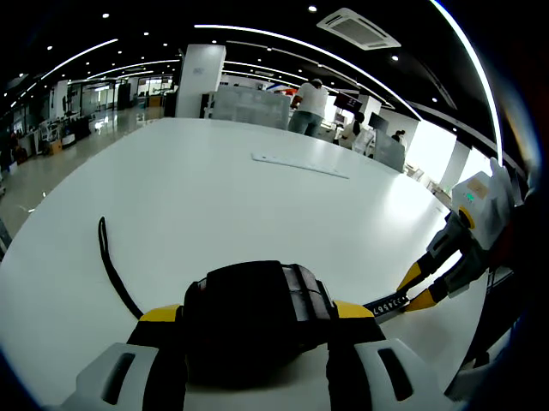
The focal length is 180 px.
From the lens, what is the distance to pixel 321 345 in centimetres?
12.4

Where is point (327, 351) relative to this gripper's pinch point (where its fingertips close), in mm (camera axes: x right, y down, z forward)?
(51, 58, 4)

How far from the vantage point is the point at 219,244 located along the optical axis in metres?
0.19

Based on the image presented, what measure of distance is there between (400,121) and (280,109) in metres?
6.12

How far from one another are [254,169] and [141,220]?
0.24m

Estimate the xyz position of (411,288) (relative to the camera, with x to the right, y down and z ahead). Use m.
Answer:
(0.216, 0.106, 0.188)

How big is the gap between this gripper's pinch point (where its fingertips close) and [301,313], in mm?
49

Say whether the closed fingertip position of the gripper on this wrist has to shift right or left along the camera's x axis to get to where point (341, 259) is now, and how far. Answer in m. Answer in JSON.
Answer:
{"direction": "right", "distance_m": 0.096}

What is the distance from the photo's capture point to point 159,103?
12.658 feet

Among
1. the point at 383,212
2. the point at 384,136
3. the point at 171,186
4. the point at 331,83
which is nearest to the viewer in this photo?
the point at 171,186

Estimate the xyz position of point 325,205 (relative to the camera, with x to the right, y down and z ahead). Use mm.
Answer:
(109, -21, 313)

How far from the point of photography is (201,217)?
22.0 centimetres

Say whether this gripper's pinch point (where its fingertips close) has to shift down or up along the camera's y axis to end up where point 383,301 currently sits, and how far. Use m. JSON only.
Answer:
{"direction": "down", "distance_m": 0.038}

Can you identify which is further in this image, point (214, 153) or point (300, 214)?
point (214, 153)

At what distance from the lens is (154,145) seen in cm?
38.8

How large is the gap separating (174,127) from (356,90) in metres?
6.91

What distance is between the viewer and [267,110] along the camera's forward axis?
0.96m

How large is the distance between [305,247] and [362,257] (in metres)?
0.09

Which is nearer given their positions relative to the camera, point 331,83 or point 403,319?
point 403,319

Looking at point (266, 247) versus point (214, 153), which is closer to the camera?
point (266, 247)

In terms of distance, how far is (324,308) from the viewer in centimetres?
7.9

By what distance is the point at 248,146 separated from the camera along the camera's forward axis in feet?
1.60

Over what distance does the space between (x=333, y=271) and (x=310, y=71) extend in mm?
6773

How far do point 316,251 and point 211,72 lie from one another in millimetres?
4927

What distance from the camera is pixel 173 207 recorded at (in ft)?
0.73

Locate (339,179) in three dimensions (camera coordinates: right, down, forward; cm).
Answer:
(19.8, -10.1, 44.8)

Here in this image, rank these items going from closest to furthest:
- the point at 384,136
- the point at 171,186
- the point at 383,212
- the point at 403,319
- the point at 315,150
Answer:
1. the point at 403,319
2. the point at 171,186
3. the point at 383,212
4. the point at 315,150
5. the point at 384,136
